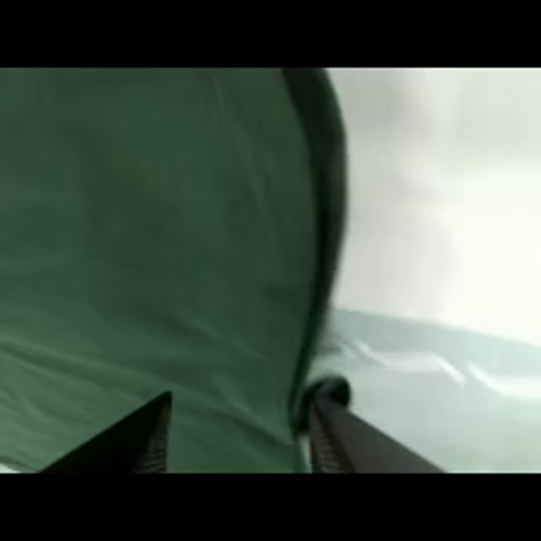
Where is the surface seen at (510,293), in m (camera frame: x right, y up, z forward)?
(0.083, 0.002, 0.167)

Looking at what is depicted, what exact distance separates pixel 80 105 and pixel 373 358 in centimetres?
13.7

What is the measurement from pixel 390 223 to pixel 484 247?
27mm

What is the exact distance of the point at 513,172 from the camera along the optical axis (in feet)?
0.469

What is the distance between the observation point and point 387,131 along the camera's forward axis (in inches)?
5.83

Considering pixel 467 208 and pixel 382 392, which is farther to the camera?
pixel 382 392

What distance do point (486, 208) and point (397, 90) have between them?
42 millimetres

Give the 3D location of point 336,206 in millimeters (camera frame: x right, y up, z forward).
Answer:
(31, 29, 170)

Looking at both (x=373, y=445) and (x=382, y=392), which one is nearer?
(x=373, y=445)

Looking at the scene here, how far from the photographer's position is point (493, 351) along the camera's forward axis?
183mm

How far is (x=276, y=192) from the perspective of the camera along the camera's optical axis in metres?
0.175

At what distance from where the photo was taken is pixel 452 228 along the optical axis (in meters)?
0.160

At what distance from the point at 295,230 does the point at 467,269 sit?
5.4 centimetres

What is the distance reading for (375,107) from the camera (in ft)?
0.474

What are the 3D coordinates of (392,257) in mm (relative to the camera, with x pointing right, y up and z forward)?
(50, 14, 175)

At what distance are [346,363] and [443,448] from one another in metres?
0.056

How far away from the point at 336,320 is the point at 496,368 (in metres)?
0.055

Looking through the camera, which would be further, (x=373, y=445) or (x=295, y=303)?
(x=295, y=303)

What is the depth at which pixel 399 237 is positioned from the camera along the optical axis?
0.169 m

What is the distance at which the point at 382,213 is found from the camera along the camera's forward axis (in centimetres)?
16.6

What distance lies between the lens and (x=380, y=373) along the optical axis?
0.213 meters
